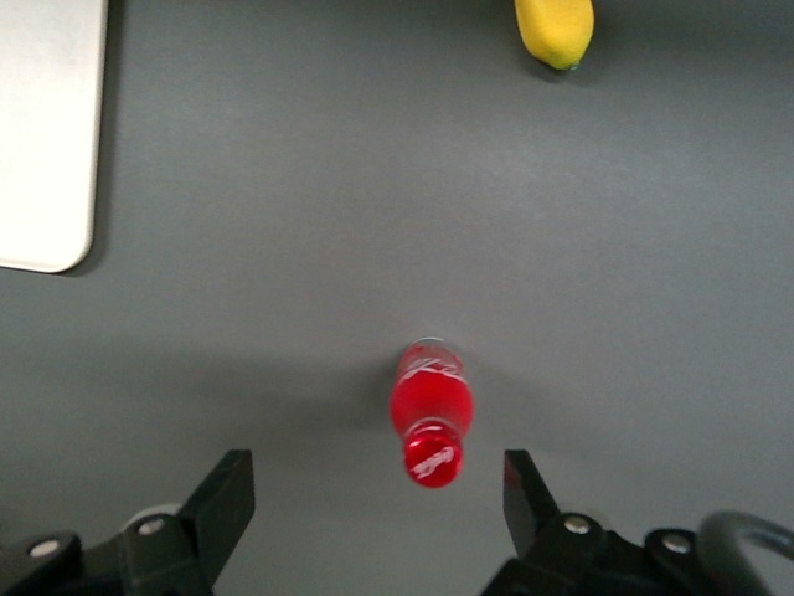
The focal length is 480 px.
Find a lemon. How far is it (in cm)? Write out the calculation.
Pixel: (556, 30)
Edge pixels: (520, 35), (592, 35)
Size in the image = 592 - 520 = 72 px
Actual size ≈ 5.2 cm
Distance = focal length × actual size / size in the image = 480 × 5.2 / 72 = 34.7 cm
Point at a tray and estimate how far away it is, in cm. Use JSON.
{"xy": [46, 137], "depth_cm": 39.4}
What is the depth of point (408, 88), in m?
0.39
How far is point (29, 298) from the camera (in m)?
0.41
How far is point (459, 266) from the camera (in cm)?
39.3
